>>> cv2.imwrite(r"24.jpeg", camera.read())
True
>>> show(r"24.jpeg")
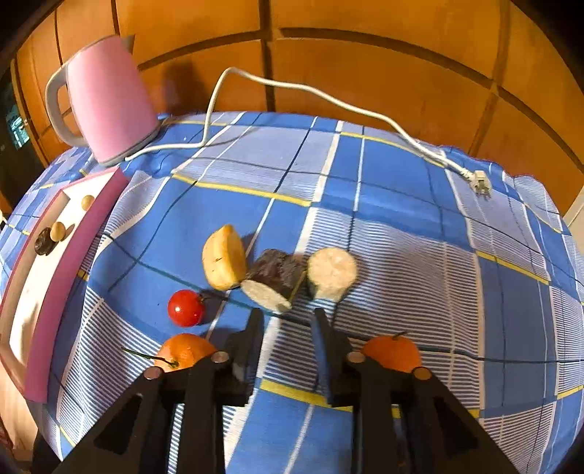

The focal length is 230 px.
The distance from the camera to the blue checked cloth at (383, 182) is 22.0 cm.
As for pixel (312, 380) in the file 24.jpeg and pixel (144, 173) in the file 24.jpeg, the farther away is pixel (144, 173) in the file 24.jpeg.
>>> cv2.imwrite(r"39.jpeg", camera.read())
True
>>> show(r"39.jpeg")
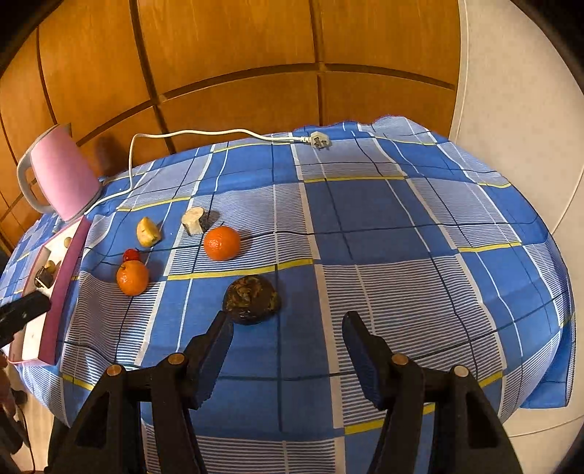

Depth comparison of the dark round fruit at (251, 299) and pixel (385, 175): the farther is pixel (385, 175).
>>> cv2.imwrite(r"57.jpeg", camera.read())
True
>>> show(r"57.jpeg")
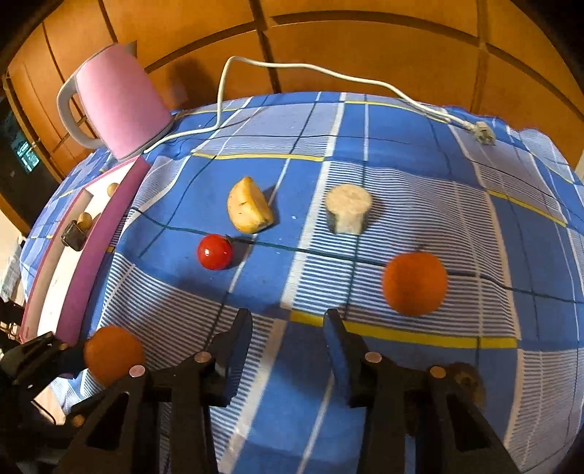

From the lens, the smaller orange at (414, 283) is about 9.9 cm away.
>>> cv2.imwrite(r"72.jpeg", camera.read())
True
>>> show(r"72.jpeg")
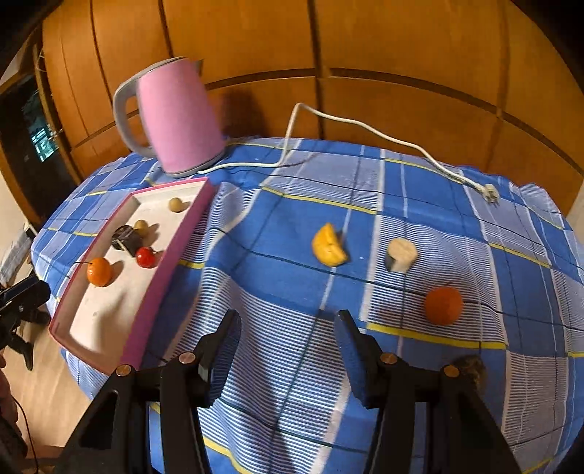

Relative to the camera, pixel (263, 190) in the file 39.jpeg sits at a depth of 31.3 cm.
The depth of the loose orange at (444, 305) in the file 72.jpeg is 15.4 cm.
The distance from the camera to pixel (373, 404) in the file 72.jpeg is 6.2 cm.
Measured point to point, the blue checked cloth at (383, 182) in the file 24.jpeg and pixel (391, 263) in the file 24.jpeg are 10.4 cm apart.
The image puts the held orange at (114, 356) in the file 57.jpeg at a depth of 8.3 cm.
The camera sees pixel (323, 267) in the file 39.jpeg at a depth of 21.3 cm.
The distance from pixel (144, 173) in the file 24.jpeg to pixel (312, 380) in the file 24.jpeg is 29.2 cm.
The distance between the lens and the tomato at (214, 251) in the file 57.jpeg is 14.4 cm.
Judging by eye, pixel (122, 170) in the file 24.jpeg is 26.5 cm from the camera.
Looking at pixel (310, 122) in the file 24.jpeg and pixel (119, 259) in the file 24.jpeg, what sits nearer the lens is pixel (119, 259) in the file 24.jpeg.
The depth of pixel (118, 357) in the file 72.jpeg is 16.8 cm.
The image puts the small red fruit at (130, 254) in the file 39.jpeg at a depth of 23.0 cm.
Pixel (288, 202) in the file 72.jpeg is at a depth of 29.6 cm.
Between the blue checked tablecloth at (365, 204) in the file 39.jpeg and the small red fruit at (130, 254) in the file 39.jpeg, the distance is 30.6 cm.
